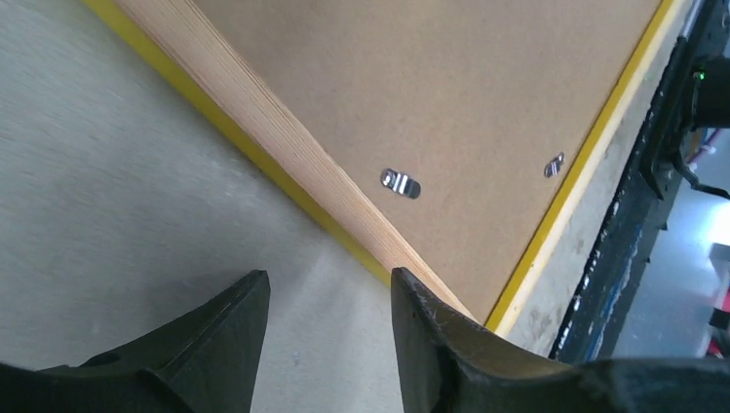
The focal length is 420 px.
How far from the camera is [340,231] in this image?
0.158 meters

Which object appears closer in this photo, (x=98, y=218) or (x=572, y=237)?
(x=98, y=218)

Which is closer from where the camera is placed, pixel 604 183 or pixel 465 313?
pixel 465 313

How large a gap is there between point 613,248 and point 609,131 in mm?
132

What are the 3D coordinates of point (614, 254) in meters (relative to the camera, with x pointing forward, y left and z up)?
(0.369, -0.217, -0.042)

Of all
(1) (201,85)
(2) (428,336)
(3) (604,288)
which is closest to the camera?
(2) (428,336)

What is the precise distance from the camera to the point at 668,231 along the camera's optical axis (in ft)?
1.478

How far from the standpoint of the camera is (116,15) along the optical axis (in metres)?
0.104

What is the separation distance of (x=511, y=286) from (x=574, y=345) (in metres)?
0.157

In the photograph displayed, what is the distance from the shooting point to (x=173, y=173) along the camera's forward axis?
0.410 ft

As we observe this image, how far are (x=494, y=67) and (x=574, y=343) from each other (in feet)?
0.854

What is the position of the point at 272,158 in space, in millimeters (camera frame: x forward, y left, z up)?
(126, 28, 15)

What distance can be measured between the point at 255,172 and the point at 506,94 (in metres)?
0.137

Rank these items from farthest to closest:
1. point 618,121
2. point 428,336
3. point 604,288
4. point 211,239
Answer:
point 604,288 → point 618,121 → point 211,239 → point 428,336

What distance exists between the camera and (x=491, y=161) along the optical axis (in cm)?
21.5

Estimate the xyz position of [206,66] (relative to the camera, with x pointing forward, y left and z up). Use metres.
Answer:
(0.109, 0.042, 0.037)

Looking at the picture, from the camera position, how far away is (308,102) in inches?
5.53

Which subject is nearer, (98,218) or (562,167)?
(98,218)

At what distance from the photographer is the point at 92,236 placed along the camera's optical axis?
0.114m

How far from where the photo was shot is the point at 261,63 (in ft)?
0.417

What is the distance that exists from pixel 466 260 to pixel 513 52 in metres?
0.107

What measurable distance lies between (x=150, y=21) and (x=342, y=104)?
0.067 metres

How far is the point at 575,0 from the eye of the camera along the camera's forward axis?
0.780 ft
